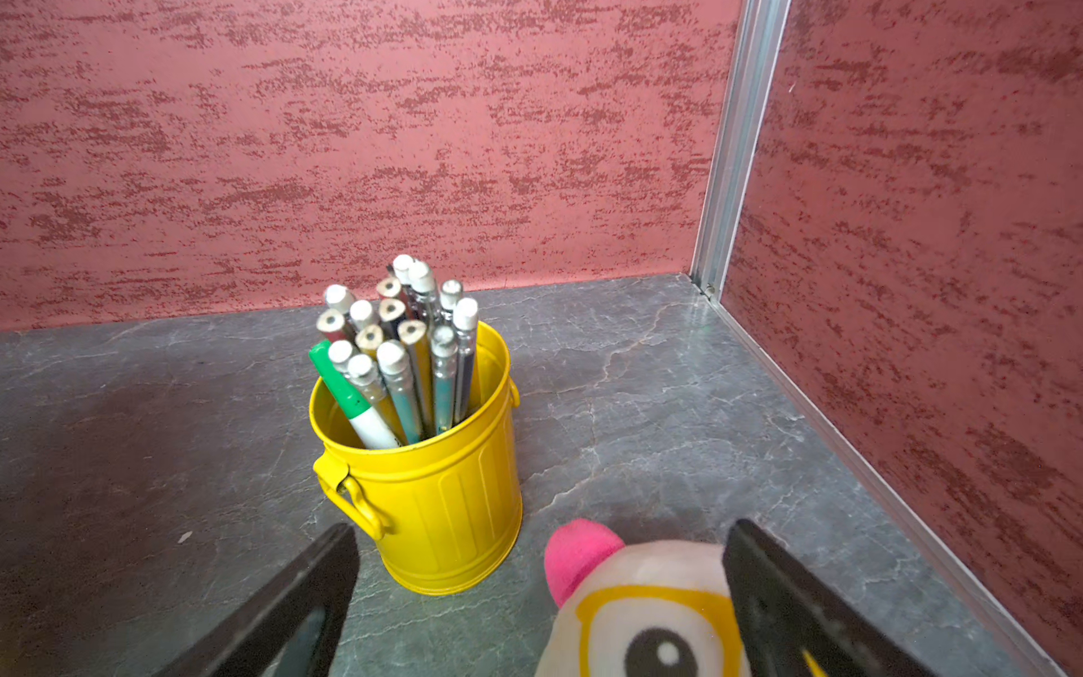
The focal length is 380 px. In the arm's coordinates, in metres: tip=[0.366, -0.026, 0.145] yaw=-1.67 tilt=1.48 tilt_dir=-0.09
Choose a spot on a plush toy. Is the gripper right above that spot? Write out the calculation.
Plush toy: pixel (645, 615)
Where the gripper would land: below the picture
Gap right in the picture ≈ 0.035 m
Gap up in the picture ≈ 0.009 m
Picture right, in the arm's axes = (cos(yaw), sin(yaw)) = (cos(-1.67), sin(-1.67)) = (-0.099, -0.995)
Picture up, in the arm's axes = (-sin(yaw), cos(yaw)) = (0.995, -0.099)
Move = gap right * picture right + gap up * picture up = 0.035 * (-0.099, -0.995) + 0.009 * (0.995, -0.099) = (0.005, -0.036) m
Goal = tip + move = (0.366, -0.026) + (0.005, -0.036) = (0.371, -0.062) m
Length of the move = sqrt(0.005^2 + (-0.036)^2) = 0.036 m
Lined up (within 0.02 m)? 0.036 >= 0.02, so no
